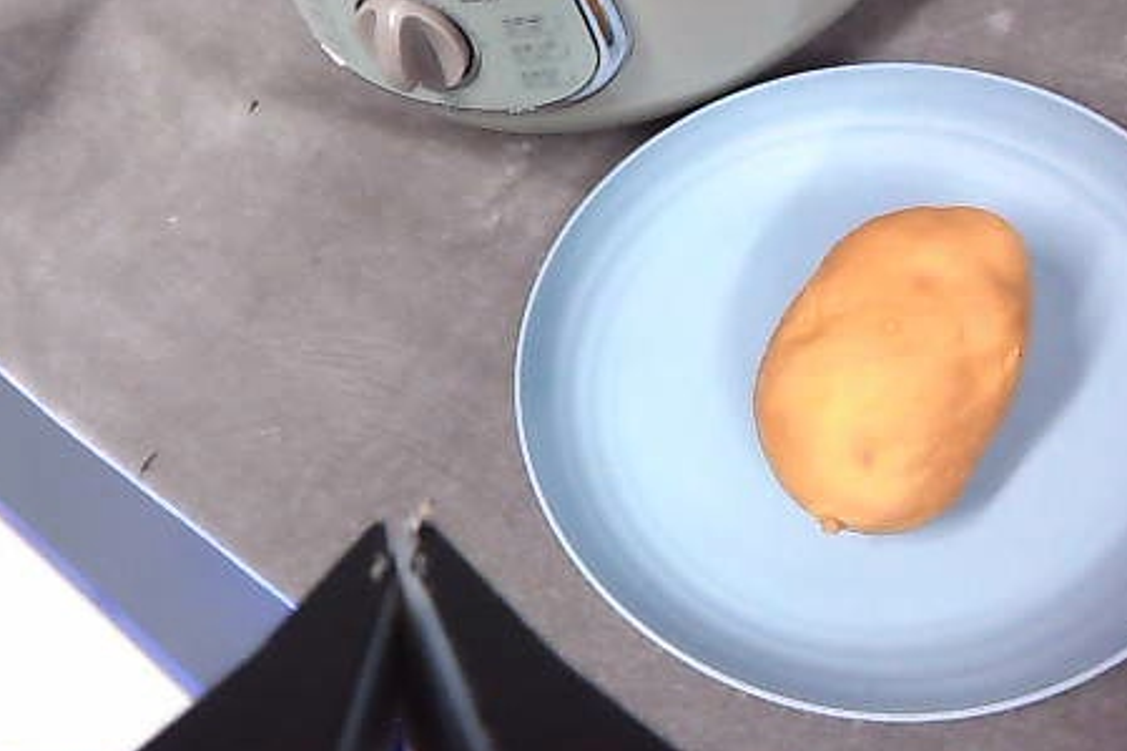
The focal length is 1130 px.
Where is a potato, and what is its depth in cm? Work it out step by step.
Pixel: (887, 385)
Edge pixels: (811, 514), (981, 209)
Size in pixels = sqrt((981 - 811)**2 + (514 - 209)**2) = 349 px
Actual size ~ 9.3 cm
Depth = focal length * actual size / size in pixels = 1130 * 9.3 / 349 = 30.1 cm
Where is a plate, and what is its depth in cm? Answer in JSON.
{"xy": [980, 611], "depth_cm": 30.8}
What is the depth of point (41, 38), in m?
0.56
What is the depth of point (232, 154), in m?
0.48
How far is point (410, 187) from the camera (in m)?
0.44
